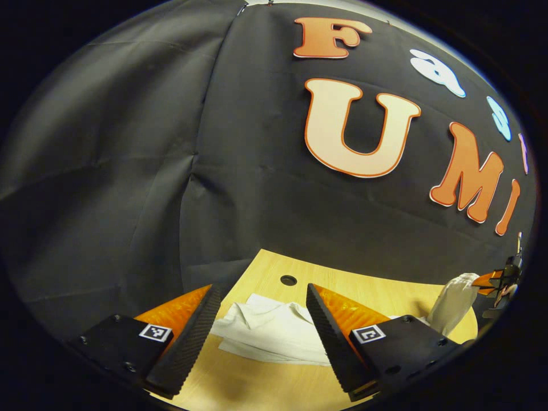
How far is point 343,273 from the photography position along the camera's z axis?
642mm

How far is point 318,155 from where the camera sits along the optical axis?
512mm

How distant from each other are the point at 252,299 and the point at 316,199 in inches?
15.39

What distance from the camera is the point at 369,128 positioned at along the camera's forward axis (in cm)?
42.6

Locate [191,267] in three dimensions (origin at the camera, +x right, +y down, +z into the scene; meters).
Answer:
(-0.301, 0.259, 0.588)

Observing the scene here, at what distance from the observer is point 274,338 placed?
30.6 centimetres

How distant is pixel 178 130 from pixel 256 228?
1.499 ft

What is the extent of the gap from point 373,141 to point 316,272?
53.6cm

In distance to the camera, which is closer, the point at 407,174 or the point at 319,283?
the point at 407,174

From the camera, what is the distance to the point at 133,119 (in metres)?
0.310

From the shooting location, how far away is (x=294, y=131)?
1.666ft

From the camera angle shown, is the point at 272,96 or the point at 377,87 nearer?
the point at 377,87

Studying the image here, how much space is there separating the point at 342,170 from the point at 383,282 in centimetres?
54.8

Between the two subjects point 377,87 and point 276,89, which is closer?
point 377,87

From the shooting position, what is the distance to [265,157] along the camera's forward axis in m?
0.552

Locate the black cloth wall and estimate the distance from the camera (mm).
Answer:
(128, 172), 355 mm

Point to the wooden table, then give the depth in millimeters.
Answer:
(355,288), 556 millimeters

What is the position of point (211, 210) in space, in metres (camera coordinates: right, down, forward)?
(-0.208, 0.020, 0.584)

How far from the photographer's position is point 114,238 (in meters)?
0.347
